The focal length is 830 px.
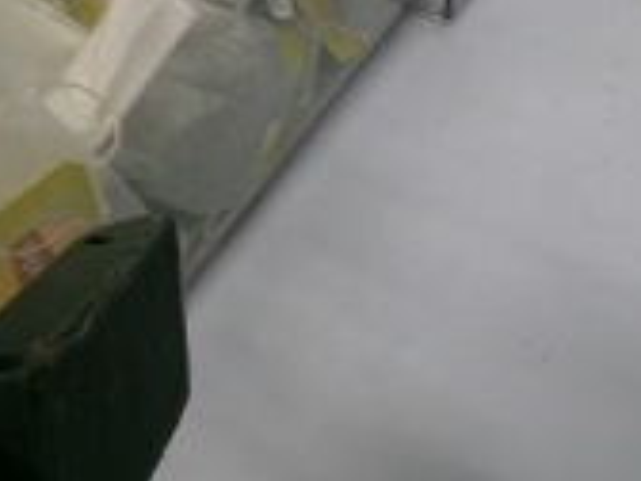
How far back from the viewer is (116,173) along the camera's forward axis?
0.428 ft

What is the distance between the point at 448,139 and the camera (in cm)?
17.7

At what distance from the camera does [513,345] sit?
0.15 metres

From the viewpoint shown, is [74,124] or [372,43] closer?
[74,124]

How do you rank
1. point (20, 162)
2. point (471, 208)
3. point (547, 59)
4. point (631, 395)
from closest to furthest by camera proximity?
point (20, 162)
point (631, 395)
point (471, 208)
point (547, 59)

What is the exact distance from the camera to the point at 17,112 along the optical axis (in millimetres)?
111

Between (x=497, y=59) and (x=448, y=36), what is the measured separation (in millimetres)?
14

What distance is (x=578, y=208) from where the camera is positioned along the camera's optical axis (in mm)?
163

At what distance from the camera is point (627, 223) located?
16.0cm

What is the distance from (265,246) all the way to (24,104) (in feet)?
0.21

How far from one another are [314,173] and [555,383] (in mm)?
66

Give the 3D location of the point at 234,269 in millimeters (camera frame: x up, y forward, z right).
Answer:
(-6, 164, -16)

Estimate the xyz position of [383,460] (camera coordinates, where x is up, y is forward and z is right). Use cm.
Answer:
(-3.7, 14.0, 1.1)

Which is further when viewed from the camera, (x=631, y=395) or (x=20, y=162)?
(x=631, y=395)

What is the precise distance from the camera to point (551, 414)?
140 millimetres

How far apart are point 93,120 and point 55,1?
0.102 feet

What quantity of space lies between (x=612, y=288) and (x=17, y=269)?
0.337ft

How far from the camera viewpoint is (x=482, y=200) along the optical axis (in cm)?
16.7

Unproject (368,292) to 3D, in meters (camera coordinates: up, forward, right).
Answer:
(-0.010, 0.158, 0.009)

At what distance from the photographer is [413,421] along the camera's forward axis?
143 mm

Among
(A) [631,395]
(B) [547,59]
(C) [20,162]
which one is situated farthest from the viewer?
(B) [547,59]

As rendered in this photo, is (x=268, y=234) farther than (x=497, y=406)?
Yes
